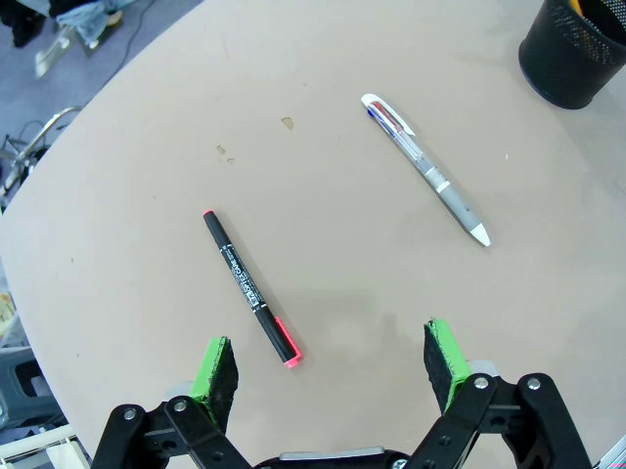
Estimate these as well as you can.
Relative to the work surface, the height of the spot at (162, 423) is 0.162 m.
